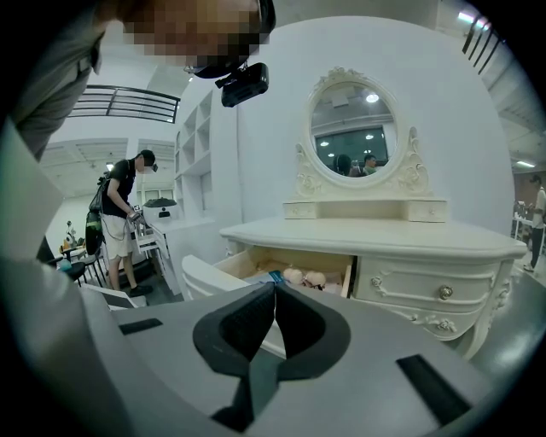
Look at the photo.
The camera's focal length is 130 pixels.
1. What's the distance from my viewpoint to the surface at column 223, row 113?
Somewhere near 772 mm.
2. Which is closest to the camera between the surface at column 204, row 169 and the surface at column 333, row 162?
the surface at column 333, row 162
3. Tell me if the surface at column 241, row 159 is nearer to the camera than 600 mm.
no
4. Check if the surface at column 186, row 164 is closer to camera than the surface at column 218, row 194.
no
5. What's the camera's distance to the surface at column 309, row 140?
Roughly 566 mm from the viewpoint.
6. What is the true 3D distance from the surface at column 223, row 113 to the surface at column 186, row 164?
About 679 mm, straight-line.
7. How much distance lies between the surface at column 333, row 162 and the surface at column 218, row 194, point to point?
Close to 738 mm.
